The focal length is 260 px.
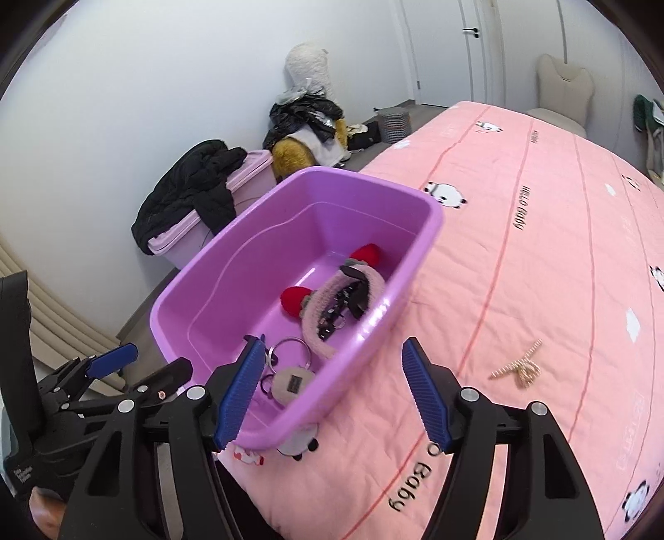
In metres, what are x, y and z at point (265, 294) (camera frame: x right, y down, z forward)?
(-0.122, 0.019, 0.446)

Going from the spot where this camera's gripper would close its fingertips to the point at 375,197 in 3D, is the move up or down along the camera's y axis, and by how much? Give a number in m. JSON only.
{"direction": "up", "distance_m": 0.165}

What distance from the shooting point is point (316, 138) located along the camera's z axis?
1382 millimetres

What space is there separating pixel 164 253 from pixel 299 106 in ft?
3.692

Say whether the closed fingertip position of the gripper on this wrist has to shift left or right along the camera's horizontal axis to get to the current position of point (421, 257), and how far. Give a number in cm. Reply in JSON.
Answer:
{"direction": "right", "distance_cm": 9.2}

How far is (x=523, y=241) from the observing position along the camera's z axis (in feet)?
1.438

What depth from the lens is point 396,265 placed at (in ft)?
1.422

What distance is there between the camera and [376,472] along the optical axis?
0.926 feet

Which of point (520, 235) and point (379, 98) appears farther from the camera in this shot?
point (379, 98)

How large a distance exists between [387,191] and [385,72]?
8.593ft

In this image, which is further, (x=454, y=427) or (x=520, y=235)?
(x=520, y=235)

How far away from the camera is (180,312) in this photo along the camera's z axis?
315 mm

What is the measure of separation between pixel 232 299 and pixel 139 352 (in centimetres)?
130.2

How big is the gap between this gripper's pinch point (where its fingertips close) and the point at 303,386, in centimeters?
24.0

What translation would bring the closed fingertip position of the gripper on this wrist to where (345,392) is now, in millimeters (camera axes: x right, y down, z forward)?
(17, 128, 233)

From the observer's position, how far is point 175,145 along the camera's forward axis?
42.64 inches

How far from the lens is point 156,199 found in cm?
102.7

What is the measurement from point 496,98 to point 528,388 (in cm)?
256.4

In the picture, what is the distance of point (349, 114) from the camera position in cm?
193.3

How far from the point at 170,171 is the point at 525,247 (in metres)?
1.533

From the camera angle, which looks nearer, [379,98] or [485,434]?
[485,434]

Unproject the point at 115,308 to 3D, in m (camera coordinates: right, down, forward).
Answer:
(-1.383, 0.160, 1.167)

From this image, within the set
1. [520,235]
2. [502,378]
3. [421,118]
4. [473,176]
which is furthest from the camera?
[421,118]

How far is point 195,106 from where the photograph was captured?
103.2 cm

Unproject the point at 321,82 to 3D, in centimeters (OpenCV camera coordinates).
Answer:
(-8.2, -130.2, 127.1)

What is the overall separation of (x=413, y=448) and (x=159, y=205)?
1375 millimetres

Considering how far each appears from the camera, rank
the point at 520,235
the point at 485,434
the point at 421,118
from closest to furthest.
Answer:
the point at 485,434, the point at 520,235, the point at 421,118
